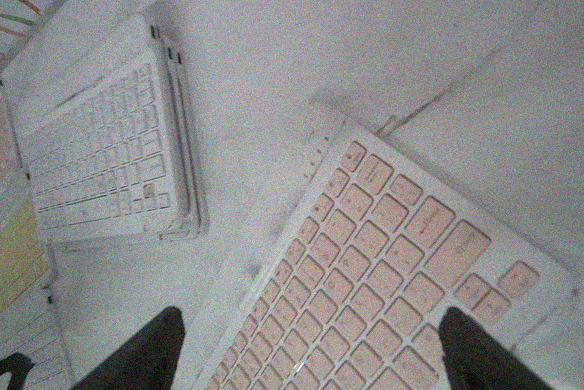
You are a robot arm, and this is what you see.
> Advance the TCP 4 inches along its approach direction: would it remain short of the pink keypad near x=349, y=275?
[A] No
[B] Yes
[A]
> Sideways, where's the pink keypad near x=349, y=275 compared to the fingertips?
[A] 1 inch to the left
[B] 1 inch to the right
[B]
